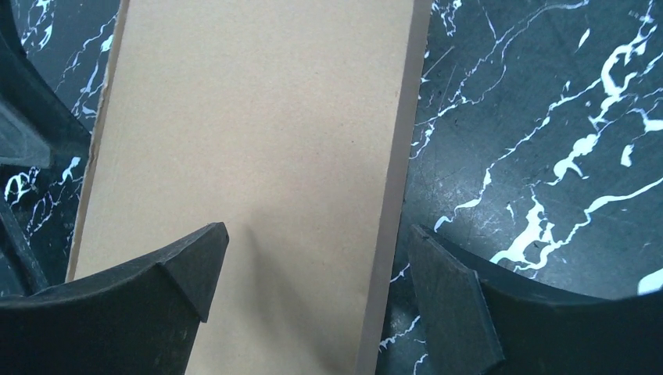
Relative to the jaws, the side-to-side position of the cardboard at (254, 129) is 3 centimeters to the left.
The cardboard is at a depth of 18 centimeters.
